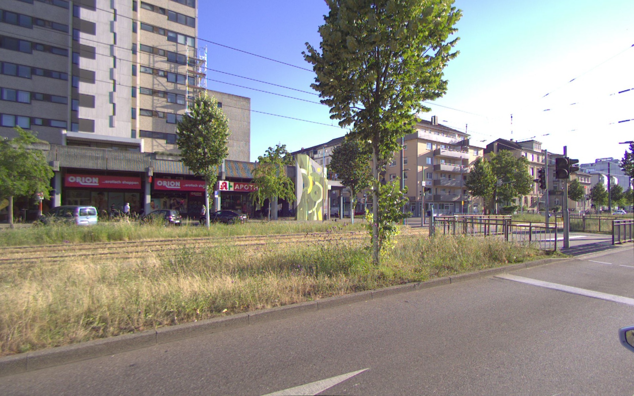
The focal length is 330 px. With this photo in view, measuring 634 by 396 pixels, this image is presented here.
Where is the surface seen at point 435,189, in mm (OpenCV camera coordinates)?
(22602, -1940, 63149)

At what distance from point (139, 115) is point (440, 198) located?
5316 centimetres

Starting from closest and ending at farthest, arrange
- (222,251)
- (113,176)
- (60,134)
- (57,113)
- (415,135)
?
(222,251)
(113,176)
(60,134)
(57,113)
(415,135)

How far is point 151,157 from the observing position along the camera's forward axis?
1261 inches

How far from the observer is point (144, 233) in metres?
13.6

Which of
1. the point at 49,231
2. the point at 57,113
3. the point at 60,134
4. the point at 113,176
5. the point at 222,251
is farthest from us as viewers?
the point at 57,113

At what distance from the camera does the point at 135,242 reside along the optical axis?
1135 cm

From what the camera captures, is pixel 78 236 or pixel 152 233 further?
pixel 152 233

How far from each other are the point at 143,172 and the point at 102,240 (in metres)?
25.3

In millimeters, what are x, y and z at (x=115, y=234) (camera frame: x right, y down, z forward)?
(-8193, 1308, 13026)

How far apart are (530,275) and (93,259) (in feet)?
31.8

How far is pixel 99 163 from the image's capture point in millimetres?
29576

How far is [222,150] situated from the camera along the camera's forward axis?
17.1 m

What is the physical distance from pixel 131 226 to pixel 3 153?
50.6 ft

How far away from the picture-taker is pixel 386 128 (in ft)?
21.8

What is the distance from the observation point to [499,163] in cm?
7062

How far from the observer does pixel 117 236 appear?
1311 centimetres

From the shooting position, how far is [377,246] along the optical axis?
23.9 feet

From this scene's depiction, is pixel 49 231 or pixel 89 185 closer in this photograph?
pixel 49 231

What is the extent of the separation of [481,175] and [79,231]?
32.6 meters

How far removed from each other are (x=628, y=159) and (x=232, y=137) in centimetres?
5184

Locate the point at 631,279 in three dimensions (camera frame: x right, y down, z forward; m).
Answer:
(6.34, 1.54, 6.61)

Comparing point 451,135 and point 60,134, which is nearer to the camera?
point 60,134
